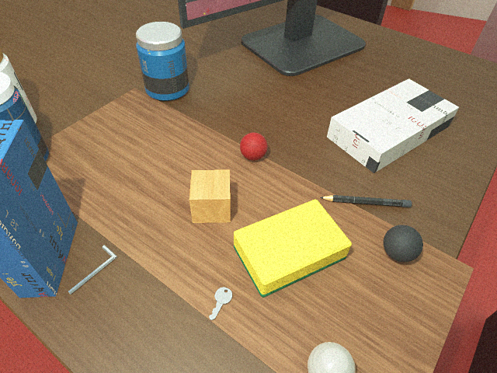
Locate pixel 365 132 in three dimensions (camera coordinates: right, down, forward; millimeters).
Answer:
(167, -77, 540)

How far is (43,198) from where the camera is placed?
0.385 metres

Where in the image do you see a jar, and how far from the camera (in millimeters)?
[162, 61], 580 millimeters

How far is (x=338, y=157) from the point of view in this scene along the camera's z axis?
0.562 metres

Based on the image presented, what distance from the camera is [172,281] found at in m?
0.421

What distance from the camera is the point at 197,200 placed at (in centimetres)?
44.1

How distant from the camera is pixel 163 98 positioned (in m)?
0.630

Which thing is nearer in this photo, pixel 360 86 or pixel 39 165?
pixel 39 165

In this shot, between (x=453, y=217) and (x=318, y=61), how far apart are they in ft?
1.272

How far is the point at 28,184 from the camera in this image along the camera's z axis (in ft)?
1.166

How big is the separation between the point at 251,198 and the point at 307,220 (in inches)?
3.65

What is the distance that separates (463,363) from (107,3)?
1.382m

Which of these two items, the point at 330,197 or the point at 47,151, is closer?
the point at 330,197

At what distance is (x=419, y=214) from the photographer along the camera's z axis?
495mm

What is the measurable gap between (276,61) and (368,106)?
8.80 inches

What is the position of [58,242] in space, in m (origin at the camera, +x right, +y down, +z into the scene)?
(-0.209, 0.062, 0.416)

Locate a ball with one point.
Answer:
(403, 243)

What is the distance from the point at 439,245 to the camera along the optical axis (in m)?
0.464

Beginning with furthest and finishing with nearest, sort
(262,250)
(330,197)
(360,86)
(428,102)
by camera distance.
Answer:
(360,86), (428,102), (330,197), (262,250)
